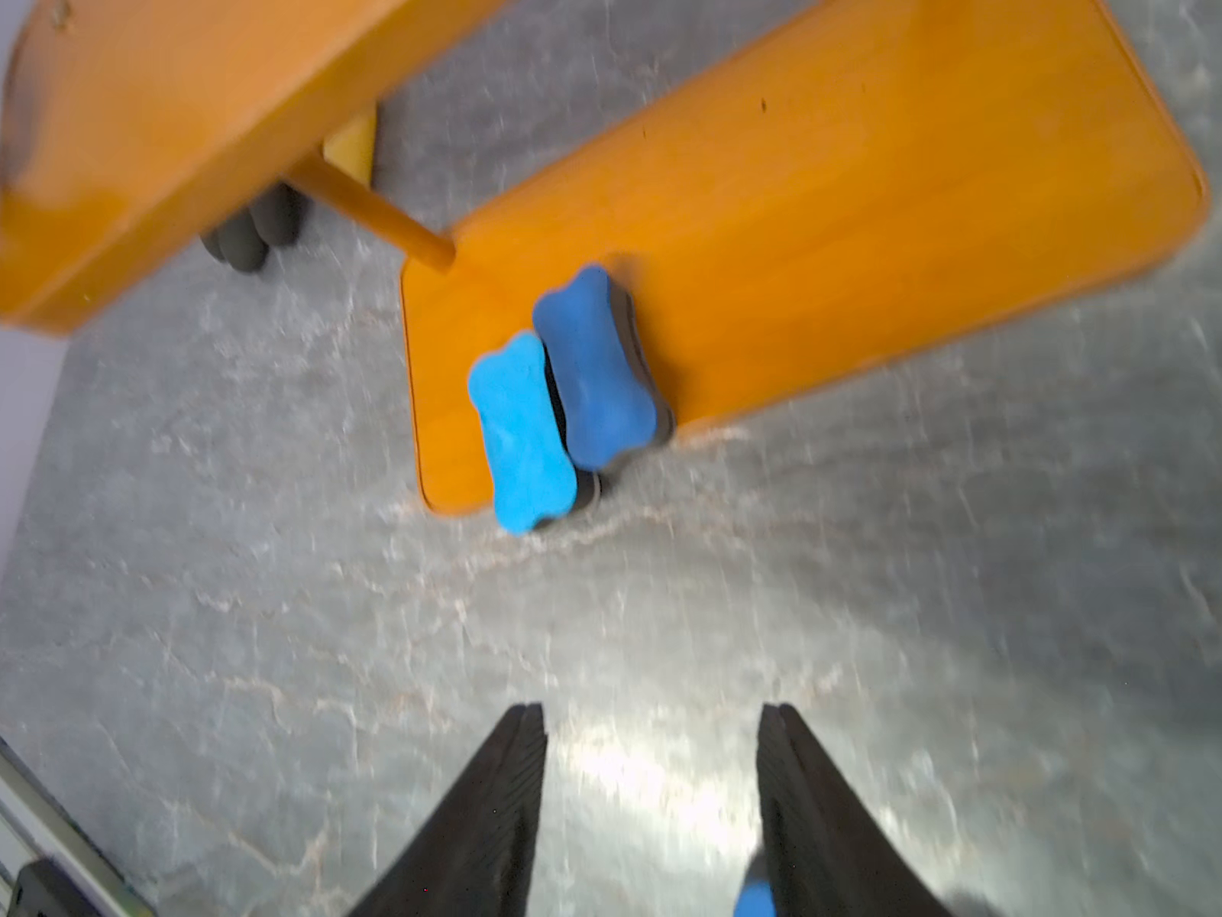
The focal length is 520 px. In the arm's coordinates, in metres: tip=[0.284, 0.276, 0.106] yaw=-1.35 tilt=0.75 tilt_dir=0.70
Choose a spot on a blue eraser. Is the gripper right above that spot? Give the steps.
Blue eraser: pixel (619, 415)
Going straight down, the gripper lands at: (753, 652)
Gap right in the image: about -0.038 m
Gap up in the image: about 0.076 m
Image right, in the arm's axes = (cos(yaw), sin(yaw)) = (cos(-1.35), sin(-1.35)) = (0.219, -0.976)
Image up, in the arm's axes = (-sin(yaw), cos(yaw)) = (0.976, 0.219)
Move = gap right * image right + gap up * image up = -0.038 * (0.219, -0.976) + 0.076 * (0.976, 0.219) = (0.066, 0.054) m
Target = tip + move = (0.284, 0.276) + (0.066, 0.054) = (0.350, 0.330) m
Distance to move = sqrt(0.066^2 + 0.054^2) = 0.085 m
Lined up (within 0.02 m)? 0.085 >= 0.02, so no
